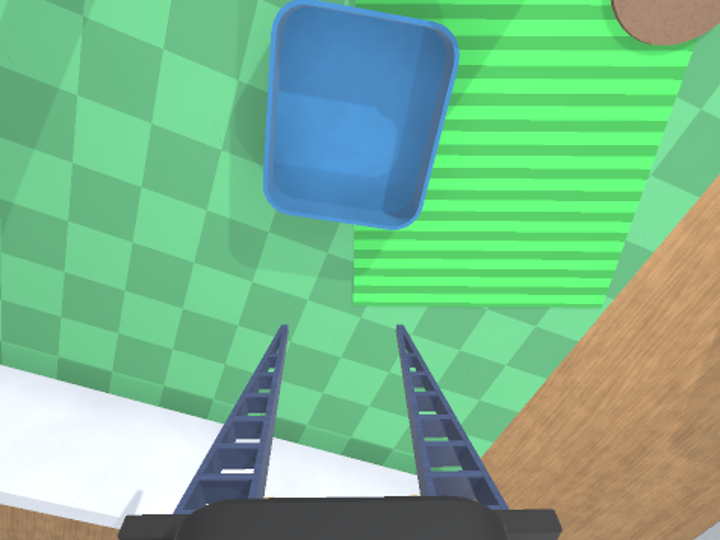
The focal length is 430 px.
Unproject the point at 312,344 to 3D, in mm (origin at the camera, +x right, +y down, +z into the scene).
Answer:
(-51, 79, 458)

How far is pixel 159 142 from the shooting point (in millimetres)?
352

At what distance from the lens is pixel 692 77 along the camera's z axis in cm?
33.3

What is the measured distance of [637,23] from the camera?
31.0 cm

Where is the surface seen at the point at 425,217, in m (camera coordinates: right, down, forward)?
(0.059, -0.047, 0.386)

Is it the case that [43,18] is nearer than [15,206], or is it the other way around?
[43,18]

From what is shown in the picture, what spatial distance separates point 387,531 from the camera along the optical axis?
0.089 metres

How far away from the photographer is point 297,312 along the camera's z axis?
1.436 ft

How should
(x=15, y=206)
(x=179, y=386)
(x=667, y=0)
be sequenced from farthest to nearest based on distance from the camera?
(x=179, y=386)
(x=15, y=206)
(x=667, y=0)

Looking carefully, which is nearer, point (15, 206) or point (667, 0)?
point (667, 0)

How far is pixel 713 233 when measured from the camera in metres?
1.088

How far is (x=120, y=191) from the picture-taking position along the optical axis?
373 mm

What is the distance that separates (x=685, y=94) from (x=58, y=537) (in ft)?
7.870

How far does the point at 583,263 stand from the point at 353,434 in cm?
32.6

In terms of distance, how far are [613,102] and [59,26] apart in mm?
421

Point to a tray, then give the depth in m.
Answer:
[354,112], 0.338 m

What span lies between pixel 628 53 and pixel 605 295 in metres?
0.219

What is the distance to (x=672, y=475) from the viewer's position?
1.562m
